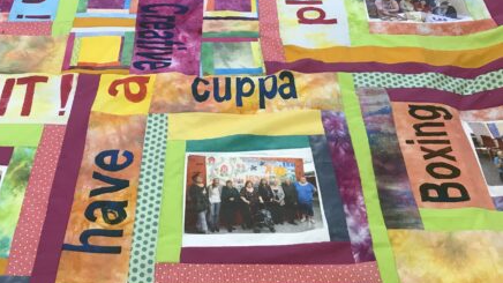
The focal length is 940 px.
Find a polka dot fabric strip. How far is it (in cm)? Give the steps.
Location: (265, 277)
Edges: (155, 277), (381, 282)
Size in the image = sqrt((381 - 155)^2 + (282 - 277)^2) = 226 px
Physical size: about 35.7 cm
Depth = focal length * physical size / size in the image = 940 * 35.7 / 226 = 148.5 cm
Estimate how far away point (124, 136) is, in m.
1.632
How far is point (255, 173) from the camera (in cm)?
158.5
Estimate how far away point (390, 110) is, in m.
1.669
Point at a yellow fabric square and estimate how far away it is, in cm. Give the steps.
Location: (99, 50)
Edges: (79, 53), (119, 46)
Size in the image = sqrt((119 - 79)^2 + (53 - 46)^2) = 41 px
Physical size: about 7.8 cm
Depth = focal length * physical size / size in the image = 940 * 7.8 / 41 = 178.8 cm
